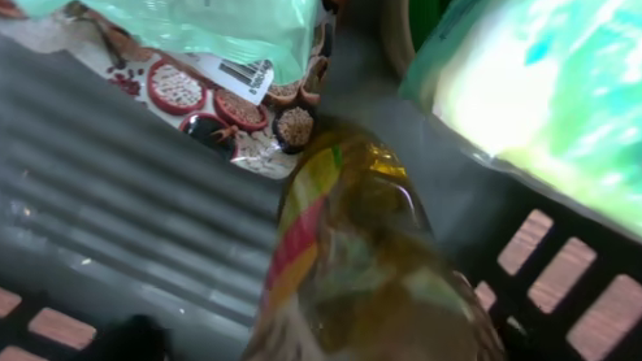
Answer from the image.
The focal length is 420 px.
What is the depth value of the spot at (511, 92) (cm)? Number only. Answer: 6.7
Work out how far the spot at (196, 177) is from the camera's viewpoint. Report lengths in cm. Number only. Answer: 18.9
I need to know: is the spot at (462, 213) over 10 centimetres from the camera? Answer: Yes.
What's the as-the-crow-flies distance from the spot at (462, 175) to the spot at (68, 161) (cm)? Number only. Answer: 17.4
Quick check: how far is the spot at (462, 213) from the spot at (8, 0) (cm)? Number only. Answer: 18.7
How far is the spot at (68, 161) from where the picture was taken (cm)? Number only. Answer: 18.5
